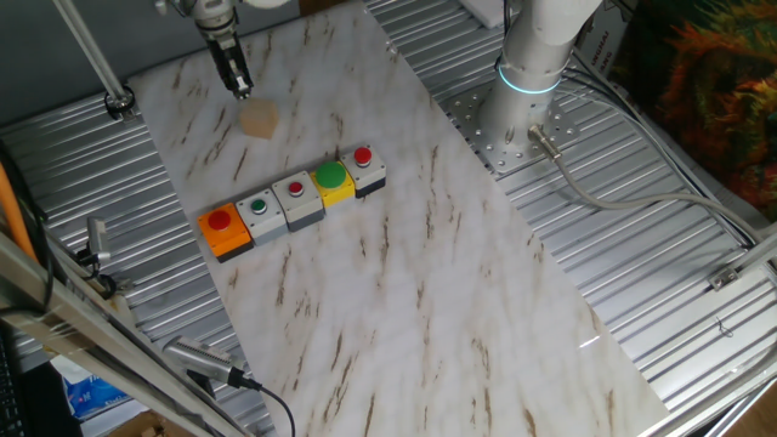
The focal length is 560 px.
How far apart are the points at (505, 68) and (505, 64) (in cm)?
0.8
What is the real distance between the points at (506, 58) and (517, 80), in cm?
4.7
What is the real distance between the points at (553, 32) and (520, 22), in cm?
6.6
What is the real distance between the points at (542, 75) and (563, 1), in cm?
17.4
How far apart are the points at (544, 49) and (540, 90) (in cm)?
11.0
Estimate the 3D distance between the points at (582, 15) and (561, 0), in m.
0.06
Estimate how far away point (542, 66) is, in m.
1.03
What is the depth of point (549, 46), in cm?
98.9
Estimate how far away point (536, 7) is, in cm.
91.3
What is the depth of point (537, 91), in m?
1.09
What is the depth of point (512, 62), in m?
1.05
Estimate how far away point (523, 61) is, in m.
1.03
